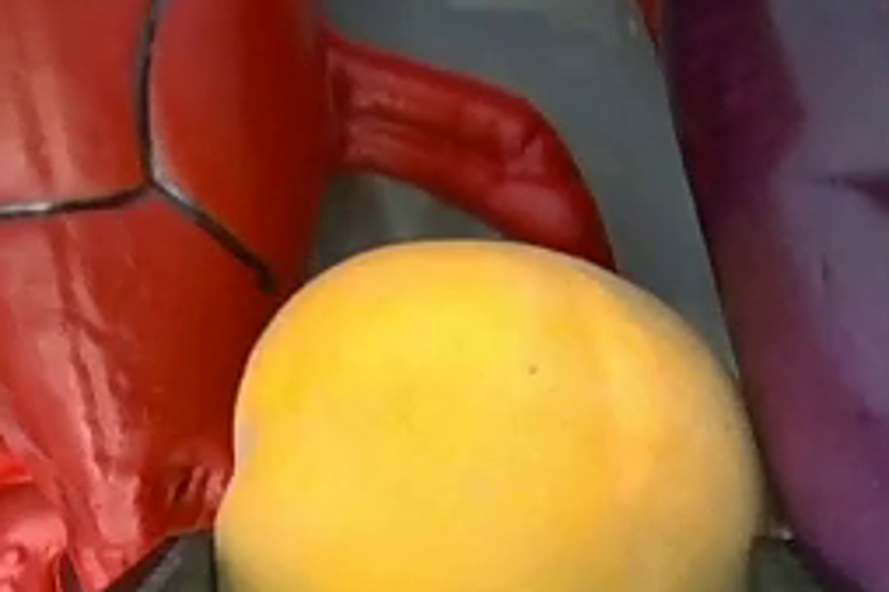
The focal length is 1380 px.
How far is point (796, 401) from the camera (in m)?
0.14
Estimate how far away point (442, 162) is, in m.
0.17
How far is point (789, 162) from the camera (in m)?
0.14
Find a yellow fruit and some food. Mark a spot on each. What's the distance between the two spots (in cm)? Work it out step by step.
Yellow fruit: at (481, 537), depth ~ 13.0 cm
Food: at (880, 64), depth ~ 13.6 cm
Difference in the image plane ~ 6.1 cm
Depth difference = 13.6 - 13.0 = 0.6 cm
Distance = sqrt(difference in the image plane**2 + depth difference**2) = sqrt(6.1**2 + 0.6**2) = 6.1 cm
